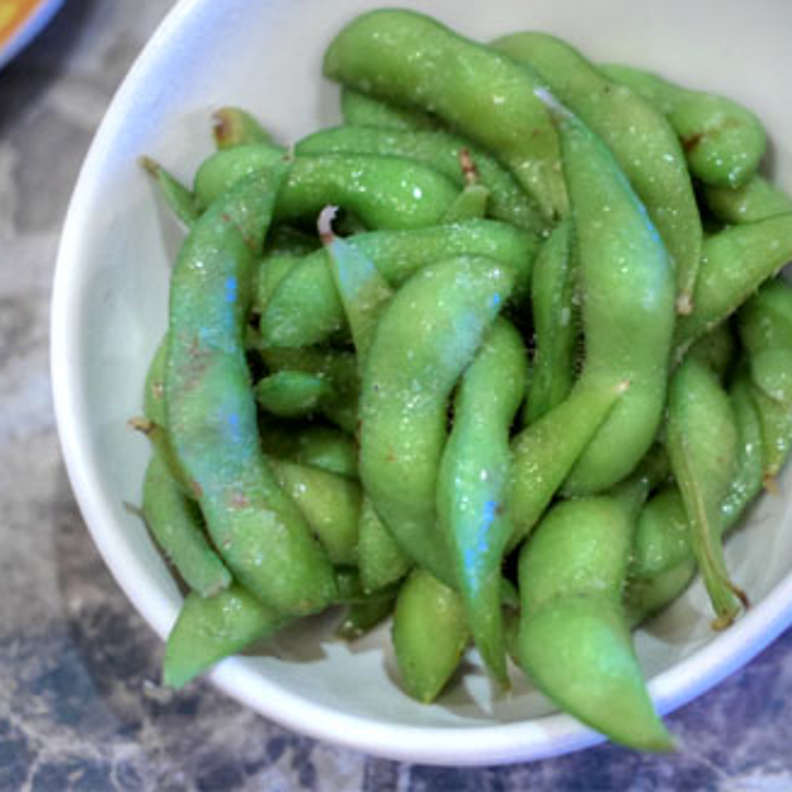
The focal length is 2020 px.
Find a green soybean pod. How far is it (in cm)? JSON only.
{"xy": [231, 405], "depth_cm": 27.5}
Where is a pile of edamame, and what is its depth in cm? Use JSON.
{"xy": [475, 366], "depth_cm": 27.5}
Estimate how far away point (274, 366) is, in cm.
28.9
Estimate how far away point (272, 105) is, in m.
0.33
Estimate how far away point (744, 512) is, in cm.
29.4
